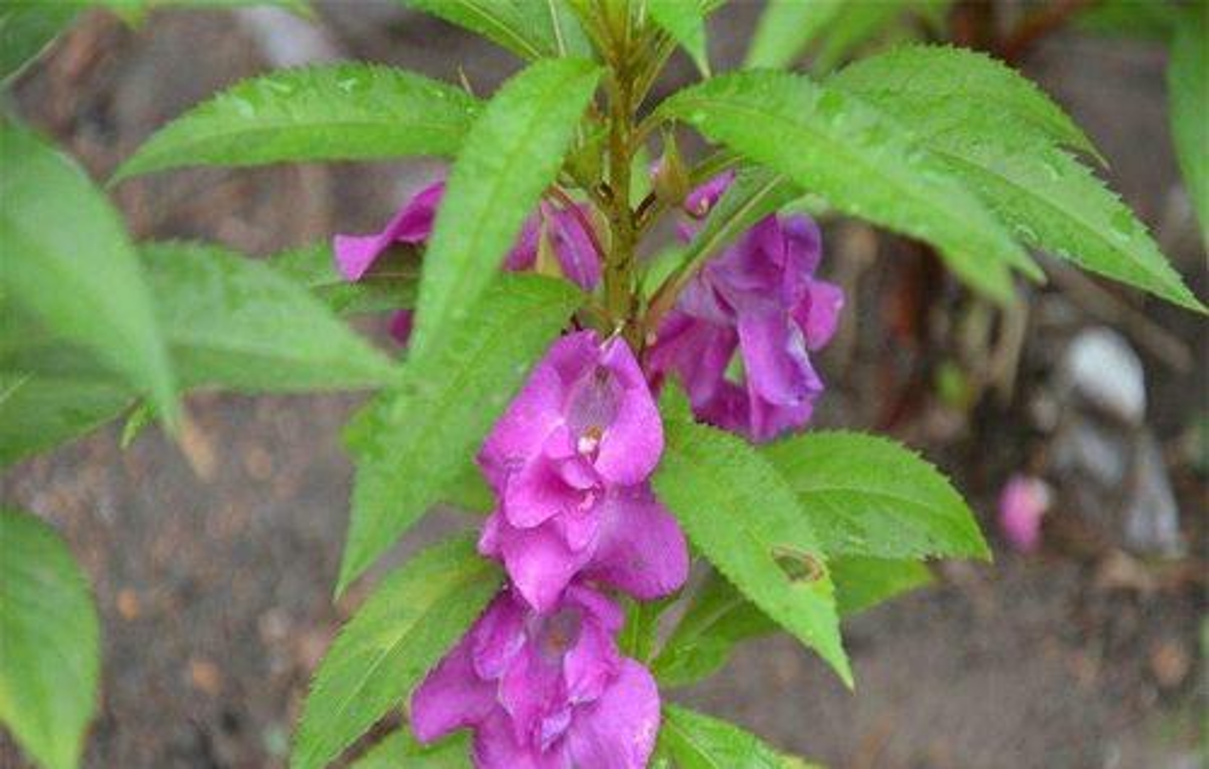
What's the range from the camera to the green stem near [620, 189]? 524 millimeters
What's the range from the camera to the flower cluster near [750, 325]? 552 millimeters
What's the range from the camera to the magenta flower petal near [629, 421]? 508 millimeters
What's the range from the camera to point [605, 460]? 508 millimeters
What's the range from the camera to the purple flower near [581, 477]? 506 millimeters
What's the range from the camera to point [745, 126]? 482 millimeters
